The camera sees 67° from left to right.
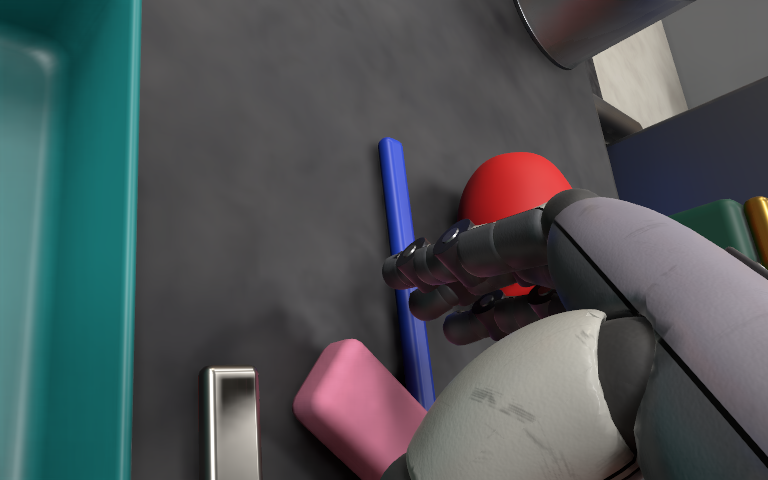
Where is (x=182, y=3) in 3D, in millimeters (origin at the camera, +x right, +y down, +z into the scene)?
(-70, -82, 202)

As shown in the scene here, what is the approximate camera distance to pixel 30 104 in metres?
0.15

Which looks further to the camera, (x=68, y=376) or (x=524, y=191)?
(x=524, y=191)

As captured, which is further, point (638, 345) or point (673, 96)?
point (673, 96)

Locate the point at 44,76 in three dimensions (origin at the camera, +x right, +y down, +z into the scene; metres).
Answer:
(-0.093, -0.045, 0.159)

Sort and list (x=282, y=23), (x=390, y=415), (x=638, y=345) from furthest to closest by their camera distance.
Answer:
(x=282, y=23) > (x=390, y=415) > (x=638, y=345)

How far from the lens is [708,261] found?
8.1 centimetres

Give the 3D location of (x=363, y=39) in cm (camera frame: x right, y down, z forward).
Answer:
(-0.9, -9.3, 26.9)

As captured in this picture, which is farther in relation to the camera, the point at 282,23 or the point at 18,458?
the point at 282,23

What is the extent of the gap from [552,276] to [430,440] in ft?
0.13

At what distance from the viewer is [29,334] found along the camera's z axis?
0.14m

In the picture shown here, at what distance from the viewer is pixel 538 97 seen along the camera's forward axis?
383mm

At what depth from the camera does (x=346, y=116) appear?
0.24 metres

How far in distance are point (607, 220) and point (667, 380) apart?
0.04m

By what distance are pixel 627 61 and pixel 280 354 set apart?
13.497 feet

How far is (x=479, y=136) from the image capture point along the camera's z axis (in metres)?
0.32

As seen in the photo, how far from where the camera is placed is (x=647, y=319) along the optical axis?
0.264 feet

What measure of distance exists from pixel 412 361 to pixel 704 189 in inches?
93.41

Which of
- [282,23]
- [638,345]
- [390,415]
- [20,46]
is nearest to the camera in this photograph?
[638,345]

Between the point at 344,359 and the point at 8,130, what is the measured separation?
112mm

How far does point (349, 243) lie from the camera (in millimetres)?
224

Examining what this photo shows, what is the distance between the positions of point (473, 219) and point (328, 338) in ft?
0.28

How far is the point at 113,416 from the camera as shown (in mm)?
104
